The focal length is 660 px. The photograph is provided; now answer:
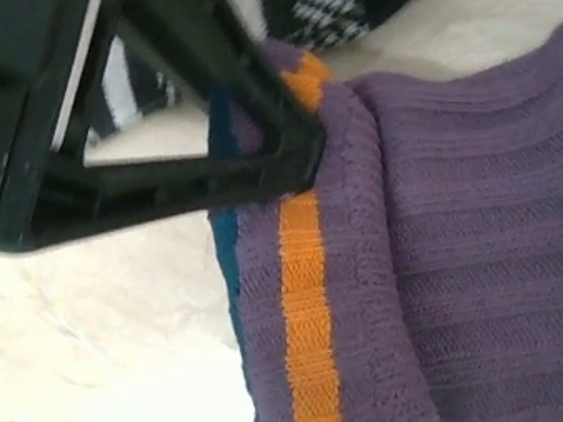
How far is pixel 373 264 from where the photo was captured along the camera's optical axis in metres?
0.140

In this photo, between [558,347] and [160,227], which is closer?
[558,347]

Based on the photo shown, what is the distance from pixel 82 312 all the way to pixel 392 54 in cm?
12.3

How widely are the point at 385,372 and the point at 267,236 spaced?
37 millimetres

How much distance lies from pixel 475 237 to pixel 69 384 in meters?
0.135

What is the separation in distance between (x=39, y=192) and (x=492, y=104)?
0.347ft

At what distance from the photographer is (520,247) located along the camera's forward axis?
146 millimetres

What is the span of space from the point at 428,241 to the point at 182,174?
0.061m

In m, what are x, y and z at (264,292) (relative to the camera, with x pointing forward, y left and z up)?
(0.136, 0.004, -0.017)

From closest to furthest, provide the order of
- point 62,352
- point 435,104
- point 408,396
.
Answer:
point 408,396
point 435,104
point 62,352

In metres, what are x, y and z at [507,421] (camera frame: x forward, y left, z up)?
(0.144, -0.049, -0.046)

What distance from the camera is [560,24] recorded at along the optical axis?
154 mm

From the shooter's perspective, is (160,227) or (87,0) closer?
(87,0)

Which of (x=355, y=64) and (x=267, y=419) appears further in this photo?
(x=355, y=64)

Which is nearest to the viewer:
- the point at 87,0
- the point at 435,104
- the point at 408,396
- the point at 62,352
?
the point at 87,0

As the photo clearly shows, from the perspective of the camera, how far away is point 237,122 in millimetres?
140

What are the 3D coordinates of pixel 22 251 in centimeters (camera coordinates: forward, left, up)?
(9.1, 3.7, -0.6)

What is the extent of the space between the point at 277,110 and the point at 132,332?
0.312 feet

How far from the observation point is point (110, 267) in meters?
0.205

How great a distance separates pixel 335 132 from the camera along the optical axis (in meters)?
0.150

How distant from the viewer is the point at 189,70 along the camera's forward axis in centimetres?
13.6

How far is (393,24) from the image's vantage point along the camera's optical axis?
17.9 cm

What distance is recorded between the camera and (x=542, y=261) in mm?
145
